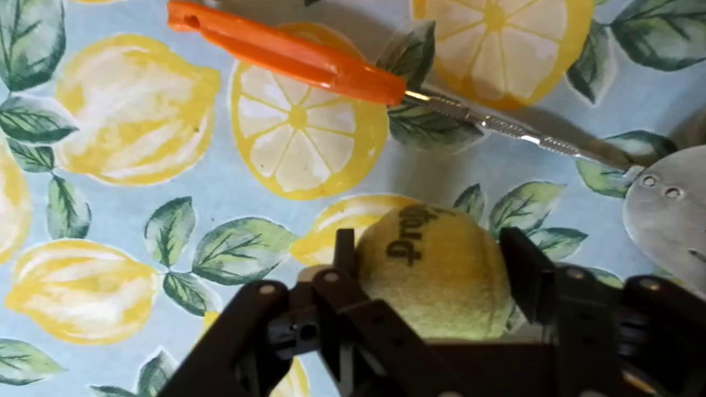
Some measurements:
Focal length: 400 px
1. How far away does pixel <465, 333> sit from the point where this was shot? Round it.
Somewhere near 6 in.
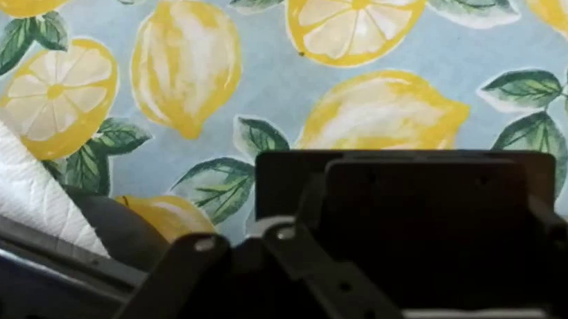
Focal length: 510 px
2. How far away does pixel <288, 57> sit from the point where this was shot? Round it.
Somewhere near 11 in.
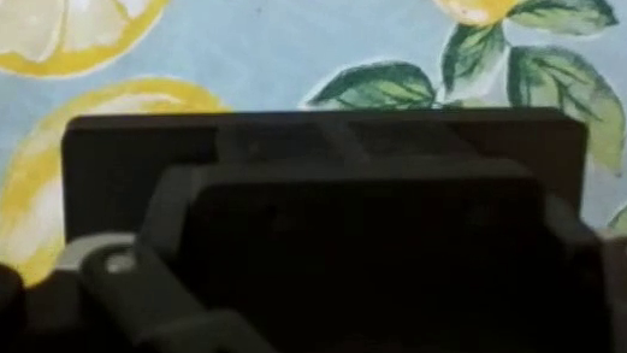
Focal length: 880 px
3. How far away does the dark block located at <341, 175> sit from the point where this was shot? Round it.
Somewhere near 5 in.
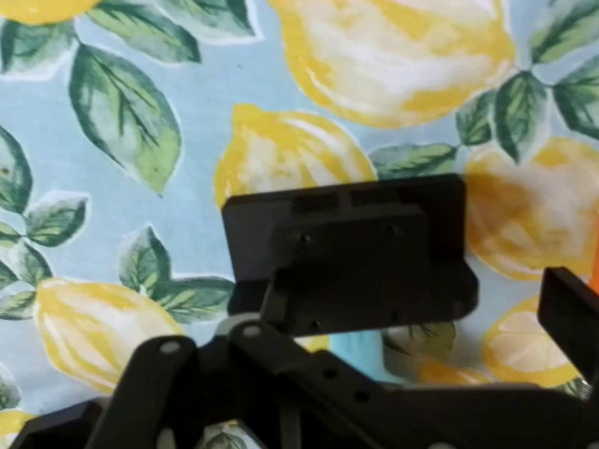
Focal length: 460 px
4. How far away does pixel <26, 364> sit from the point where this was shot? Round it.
Somewhere near 9 in.
